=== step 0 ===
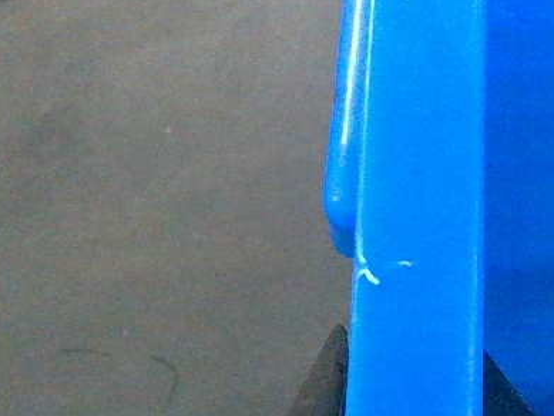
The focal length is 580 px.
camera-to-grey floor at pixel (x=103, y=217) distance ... 54 cm
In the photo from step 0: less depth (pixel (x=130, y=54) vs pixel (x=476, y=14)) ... pixel (x=476, y=14)
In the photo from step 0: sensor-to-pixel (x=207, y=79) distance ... 65 cm
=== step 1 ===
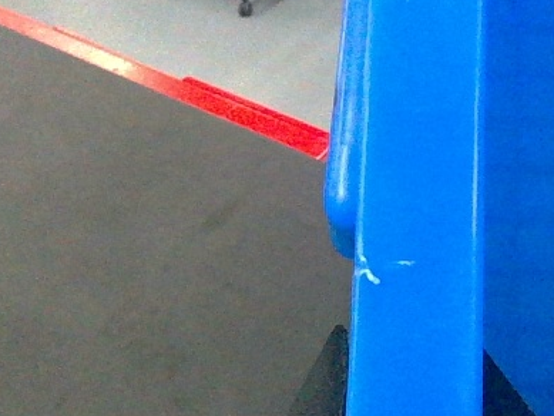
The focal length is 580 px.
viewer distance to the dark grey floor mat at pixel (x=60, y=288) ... 48 cm
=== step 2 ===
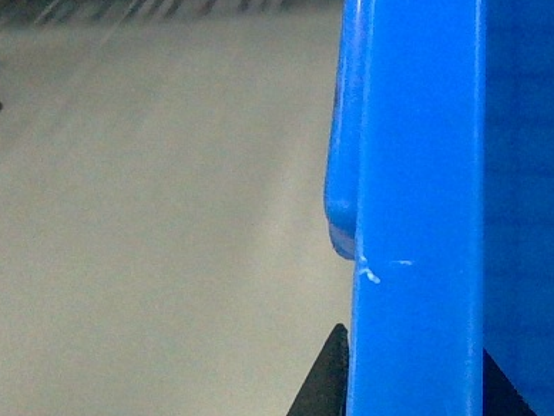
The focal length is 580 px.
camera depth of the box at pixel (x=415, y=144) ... 7 cm
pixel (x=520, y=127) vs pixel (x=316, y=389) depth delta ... 15 cm
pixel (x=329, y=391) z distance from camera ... 8 cm
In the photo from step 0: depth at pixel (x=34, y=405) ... 42 cm
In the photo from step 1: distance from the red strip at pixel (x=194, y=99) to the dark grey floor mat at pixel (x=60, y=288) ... 27 cm
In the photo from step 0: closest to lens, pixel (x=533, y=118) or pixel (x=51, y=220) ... pixel (x=533, y=118)
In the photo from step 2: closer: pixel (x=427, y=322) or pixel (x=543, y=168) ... pixel (x=427, y=322)
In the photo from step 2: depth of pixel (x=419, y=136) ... 7 cm
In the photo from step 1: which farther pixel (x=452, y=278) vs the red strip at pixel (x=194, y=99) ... the red strip at pixel (x=194, y=99)
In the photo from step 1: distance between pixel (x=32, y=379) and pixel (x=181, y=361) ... 10 cm
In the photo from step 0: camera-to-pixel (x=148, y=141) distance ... 60 cm
